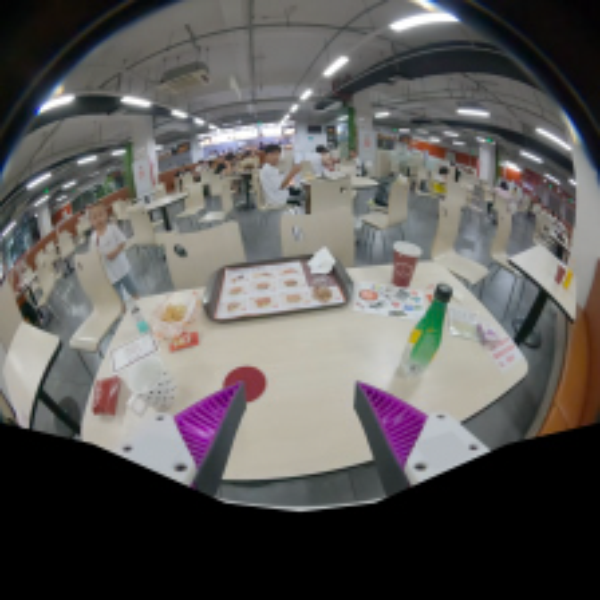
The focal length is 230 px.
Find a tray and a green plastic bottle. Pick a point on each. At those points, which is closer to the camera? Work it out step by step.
Tray: pixel (212, 293), depth: about 66.9 cm
Green plastic bottle: pixel (424, 344), depth: about 36.3 cm
Depths: 36.3 < 66.9
Closer: green plastic bottle
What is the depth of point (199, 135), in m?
5.486
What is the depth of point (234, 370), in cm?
47.1
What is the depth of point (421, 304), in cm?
61.9
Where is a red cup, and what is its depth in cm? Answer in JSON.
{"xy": [408, 255], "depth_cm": 61.7}
